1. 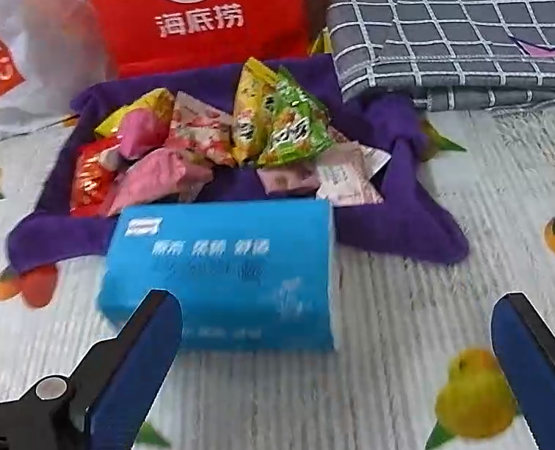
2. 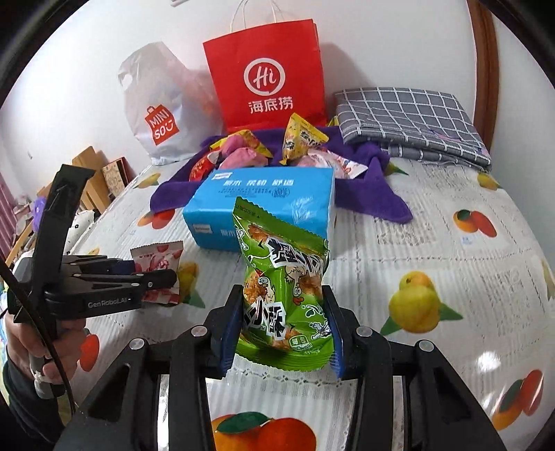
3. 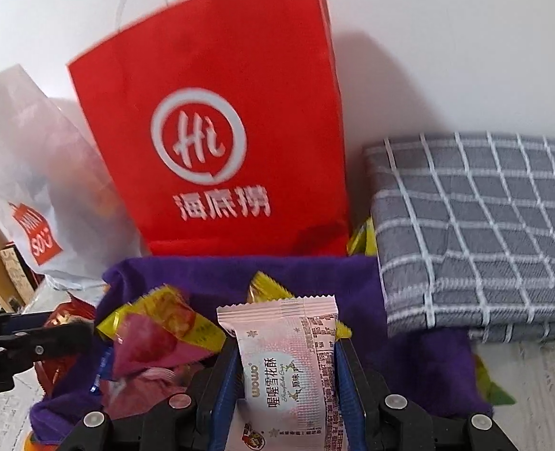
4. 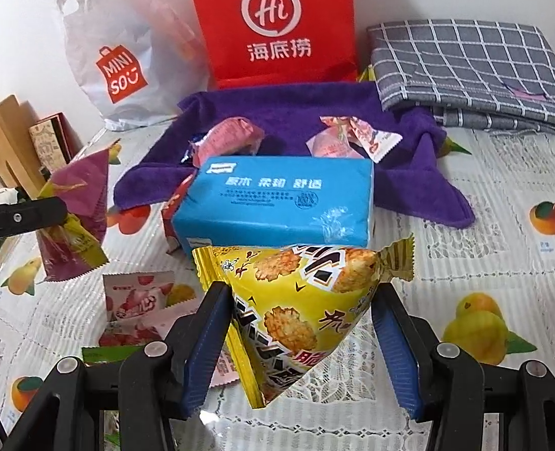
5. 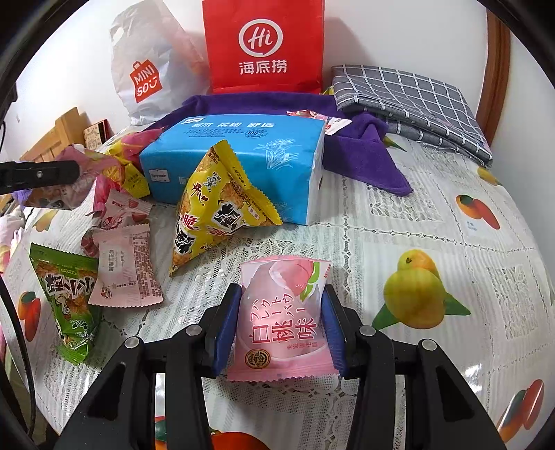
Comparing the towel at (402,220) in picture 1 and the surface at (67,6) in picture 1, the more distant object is the surface at (67,6) in picture 1.
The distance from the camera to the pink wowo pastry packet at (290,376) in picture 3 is 0.094 meters.
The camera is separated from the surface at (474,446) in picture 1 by 0.232 meters.
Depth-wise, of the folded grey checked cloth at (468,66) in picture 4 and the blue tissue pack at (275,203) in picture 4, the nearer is the blue tissue pack.
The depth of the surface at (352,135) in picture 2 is 0.315 meters.
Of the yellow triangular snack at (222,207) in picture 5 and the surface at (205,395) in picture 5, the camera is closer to the surface at (205,395) in picture 5.
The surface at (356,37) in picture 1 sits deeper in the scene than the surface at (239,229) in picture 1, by 0.121 meters.
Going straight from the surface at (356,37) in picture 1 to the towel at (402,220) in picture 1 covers 0.210 meters.
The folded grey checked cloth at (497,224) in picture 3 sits 0.215 meters from the camera.
